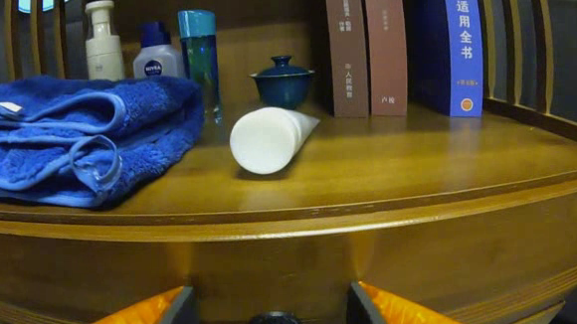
**Would the small white bottle at (156,54) be farther from the viewpoint than the folded blue towel at (69,137)? Yes or no?**
Yes.

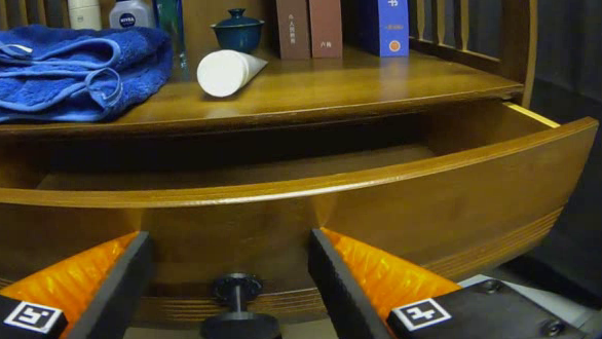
**Would the teal bottle at (167,13) be farther from the viewpoint than the countertop at (345,85)? Yes or no?**
Yes.

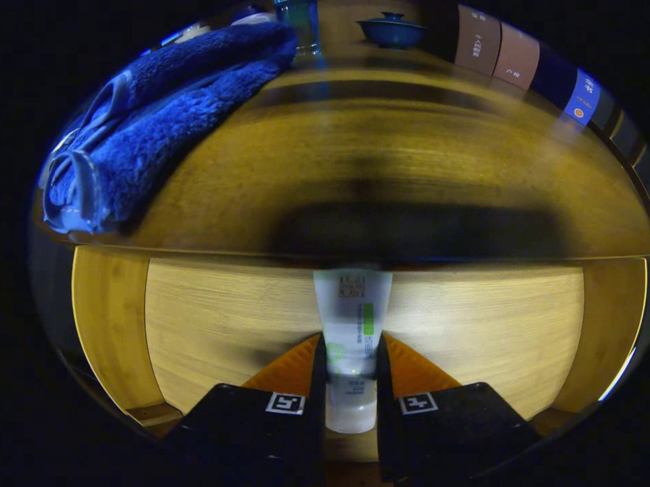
**Would the open drawer at (220,325) be farther from the viewpoint than the white tube at (352,318)? Yes or no?**
Yes.

